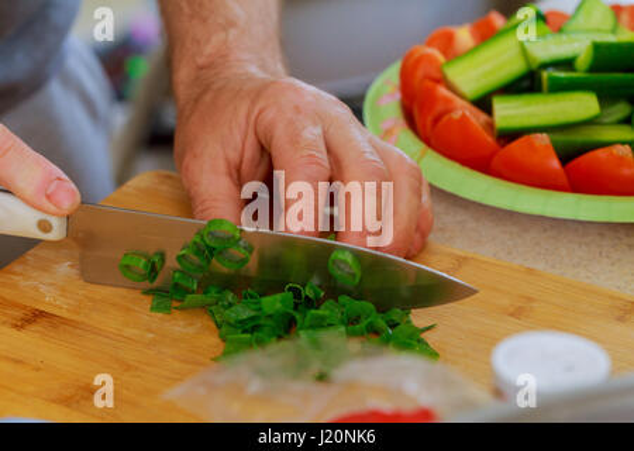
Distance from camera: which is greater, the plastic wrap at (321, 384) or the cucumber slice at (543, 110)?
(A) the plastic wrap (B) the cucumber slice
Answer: B
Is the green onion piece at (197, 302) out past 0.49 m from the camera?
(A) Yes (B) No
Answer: A
